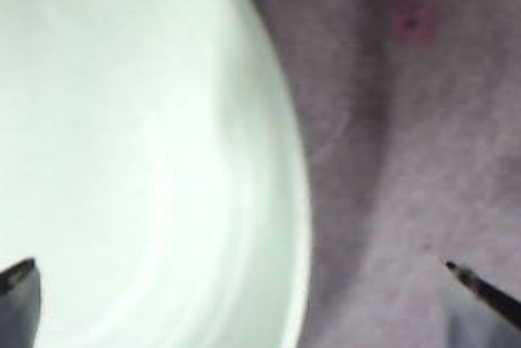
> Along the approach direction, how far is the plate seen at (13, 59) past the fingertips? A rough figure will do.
Still 0.07 m.
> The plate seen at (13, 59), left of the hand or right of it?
Going by the photo, left.
